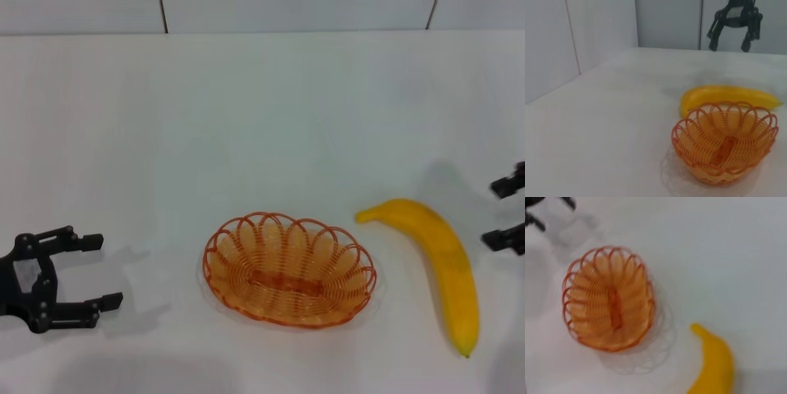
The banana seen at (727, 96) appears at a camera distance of 48.6 centimeters.
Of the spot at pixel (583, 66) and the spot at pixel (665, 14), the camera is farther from the spot at pixel (665, 14).
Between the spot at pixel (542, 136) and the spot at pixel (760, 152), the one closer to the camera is the spot at pixel (760, 152).
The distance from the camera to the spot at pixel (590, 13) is 69.1 centimeters.
